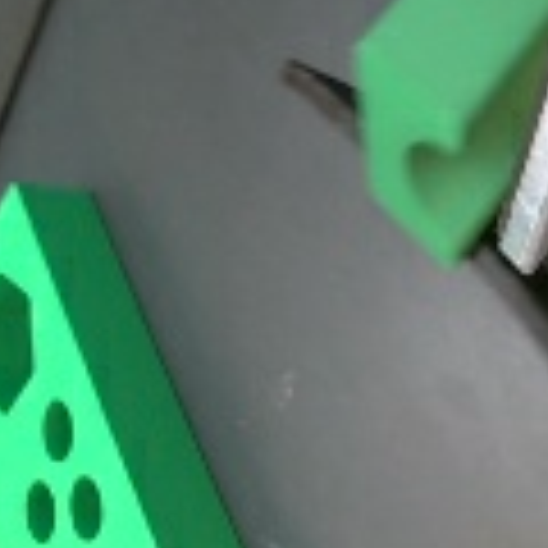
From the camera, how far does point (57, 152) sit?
427 millimetres

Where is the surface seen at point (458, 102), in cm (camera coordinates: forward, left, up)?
(17.5, -4.6, 3.2)

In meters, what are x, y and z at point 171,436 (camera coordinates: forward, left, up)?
(0.357, 0.049, -0.058)

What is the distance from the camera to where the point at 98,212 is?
406 mm

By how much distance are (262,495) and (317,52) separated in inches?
6.21

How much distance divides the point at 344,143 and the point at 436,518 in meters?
0.13

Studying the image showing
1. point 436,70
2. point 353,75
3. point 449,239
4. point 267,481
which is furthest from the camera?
point 267,481

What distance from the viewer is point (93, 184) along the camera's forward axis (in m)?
0.41

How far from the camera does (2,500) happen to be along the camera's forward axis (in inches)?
14.66

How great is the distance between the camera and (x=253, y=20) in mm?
346

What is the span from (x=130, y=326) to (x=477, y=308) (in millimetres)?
179

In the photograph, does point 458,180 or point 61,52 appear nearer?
point 458,180

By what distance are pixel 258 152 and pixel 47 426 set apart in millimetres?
142

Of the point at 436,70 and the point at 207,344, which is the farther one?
the point at 207,344

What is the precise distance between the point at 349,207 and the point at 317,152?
0.083 ft

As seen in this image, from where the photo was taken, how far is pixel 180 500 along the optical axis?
33.9cm

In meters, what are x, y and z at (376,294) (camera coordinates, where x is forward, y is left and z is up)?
(0.311, -0.045, -0.006)

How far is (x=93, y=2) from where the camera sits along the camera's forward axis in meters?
0.41

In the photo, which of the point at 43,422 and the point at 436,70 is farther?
the point at 43,422

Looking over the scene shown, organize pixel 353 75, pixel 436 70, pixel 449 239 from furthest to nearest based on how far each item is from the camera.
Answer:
pixel 353 75, pixel 449 239, pixel 436 70

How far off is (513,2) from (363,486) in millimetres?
182

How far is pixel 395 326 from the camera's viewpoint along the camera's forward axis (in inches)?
12.03

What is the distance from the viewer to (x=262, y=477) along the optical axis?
345 millimetres
